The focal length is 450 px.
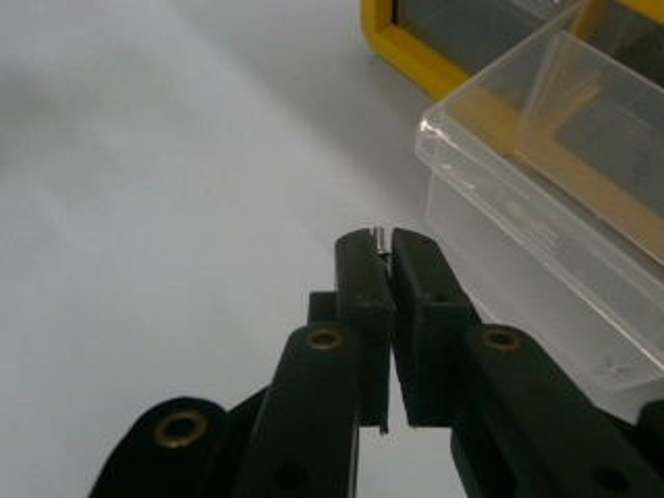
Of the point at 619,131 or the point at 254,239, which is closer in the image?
the point at 619,131

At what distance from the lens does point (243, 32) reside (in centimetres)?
34.3

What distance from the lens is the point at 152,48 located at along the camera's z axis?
0.343 meters

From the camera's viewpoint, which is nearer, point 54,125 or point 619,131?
point 619,131

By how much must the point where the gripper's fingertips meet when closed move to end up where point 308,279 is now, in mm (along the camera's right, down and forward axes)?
(-24, 10, 135)

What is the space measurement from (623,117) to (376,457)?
0.583ft

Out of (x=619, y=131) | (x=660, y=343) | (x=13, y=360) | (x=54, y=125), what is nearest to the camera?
(x=660, y=343)

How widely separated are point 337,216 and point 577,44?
0.469ft

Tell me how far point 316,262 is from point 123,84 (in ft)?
0.676

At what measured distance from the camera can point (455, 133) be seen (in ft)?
0.504

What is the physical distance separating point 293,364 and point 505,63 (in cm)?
15.3

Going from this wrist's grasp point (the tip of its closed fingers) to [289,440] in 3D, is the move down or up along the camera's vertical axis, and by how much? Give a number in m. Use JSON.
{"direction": "down", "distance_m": 0.016}

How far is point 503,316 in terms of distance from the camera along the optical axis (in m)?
0.227

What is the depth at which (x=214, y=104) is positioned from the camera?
31.2 cm

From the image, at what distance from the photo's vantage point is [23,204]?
286mm

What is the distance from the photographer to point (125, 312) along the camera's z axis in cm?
24.7

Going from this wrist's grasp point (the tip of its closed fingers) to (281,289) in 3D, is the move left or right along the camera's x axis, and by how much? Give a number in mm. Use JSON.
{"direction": "left", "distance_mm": 38}

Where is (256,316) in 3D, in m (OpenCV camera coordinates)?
(-0.040, 0.036, 0.240)

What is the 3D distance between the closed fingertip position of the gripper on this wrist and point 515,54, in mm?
116

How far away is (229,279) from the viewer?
25.1 cm

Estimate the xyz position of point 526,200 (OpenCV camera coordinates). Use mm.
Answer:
(62, -15, 142)

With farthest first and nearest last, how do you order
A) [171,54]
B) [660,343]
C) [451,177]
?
[171,54] > [451,177] > [660,343]

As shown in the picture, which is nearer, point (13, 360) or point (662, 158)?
point (662, 158)

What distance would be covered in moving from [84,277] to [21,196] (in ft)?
0.267

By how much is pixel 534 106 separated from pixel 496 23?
0.177 feet

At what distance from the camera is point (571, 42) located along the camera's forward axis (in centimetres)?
17.3

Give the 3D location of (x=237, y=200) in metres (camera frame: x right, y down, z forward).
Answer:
(-0.057, -0.029, 0.274)
